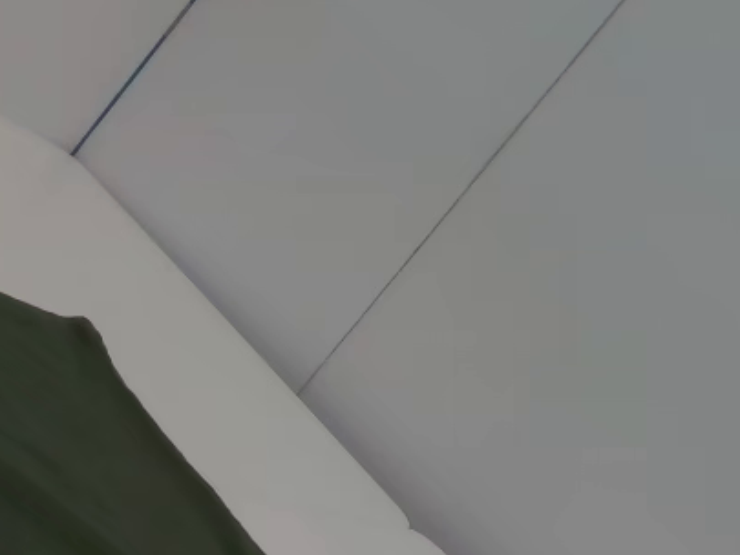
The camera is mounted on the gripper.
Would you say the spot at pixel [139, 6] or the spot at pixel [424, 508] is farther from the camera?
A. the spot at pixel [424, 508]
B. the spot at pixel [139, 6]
B
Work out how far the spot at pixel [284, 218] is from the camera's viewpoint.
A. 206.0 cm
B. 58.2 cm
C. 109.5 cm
C
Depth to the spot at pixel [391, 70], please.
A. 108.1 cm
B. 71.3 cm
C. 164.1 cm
A
